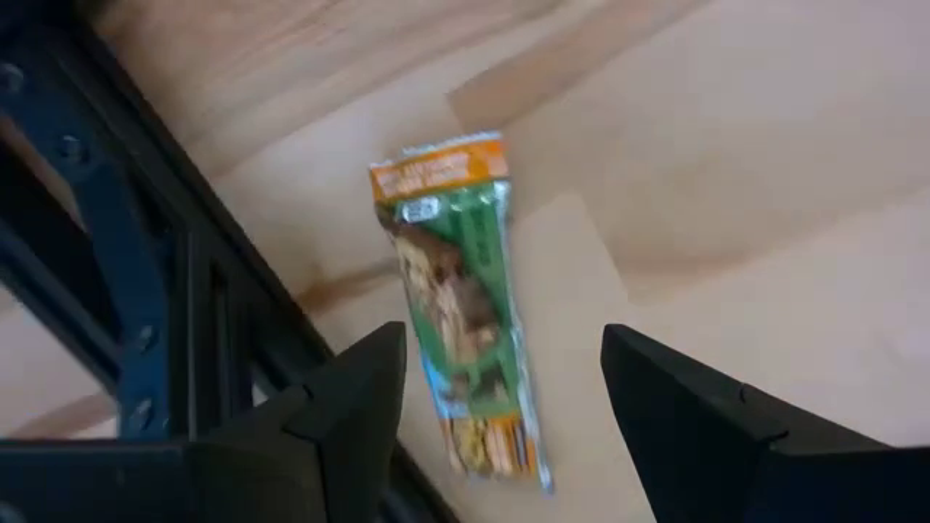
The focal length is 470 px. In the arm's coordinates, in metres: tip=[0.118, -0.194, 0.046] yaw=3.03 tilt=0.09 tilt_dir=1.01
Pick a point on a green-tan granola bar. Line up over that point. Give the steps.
Green-tan granola bar: pixel (458, 313)
Spot straight below the gripper: (506, 265)
Gap right in the picture ≈ -0.016 m
Gap up in the picture ≈ -0.018 m
Picture right, in the arm's axes = (cos(yaw), sin(yaw)) = (cos(3.03), sin(3.03)) = (-0.994, 0.111)
Picture up, in the arm's axes = (-sin(yaw), cos(yaw)) = (-0.111, -0.994)
Move = gap right * picture right + gap up * picture up = -0.016 * (-0.994, 0.111) + (-0.018) * (-0.111, -0.994) = (0.018, 0.016) m
New position = tip + move = (0.118, -0.194) + (0.018, 0.016) = (0.136, -0.178) m
Length of the move = sqrt(0.018^2 + 0.016^2) = 0.024 m
Already lined up (within 0.02 m)? 0.024 >= 0.02, so no
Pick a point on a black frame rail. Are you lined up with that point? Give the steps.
Black frame rail: pixel (138, 291)
Spot straight below the gripper: (506, 265)
Gap right in the picture ≈ -0.099 m
Gap up in the picture ≈ 0.005 m (as if seen from straight overhead; perspective puts the point's pixel below the landing spot)
Picture right, in the arm's axes = (cos(yaw), sin(yaw)) = (cos(3.03), sin(3.03)) = (-0.994, 0.111)
Picture up, in the arm's axes = (-sin(yaw), cos(yaw)) = (-0.111, -0.994)
Move = gap right * picture right + gap up * picture up = -0.099 * (-0.994, 0.111) + 0.005 * (-0.111, -0.994) = (0.098, -0.016) m
New position = tip + move = (0.118, -0.194) + (0.098, -0.016) = (0.216, -0.210) m
Length of the move = sqrt(0.098^2 + (-0.016)^2) = 0.099 m
Lined up (within 0.02 m)? 0.099 >= 0.02, so no
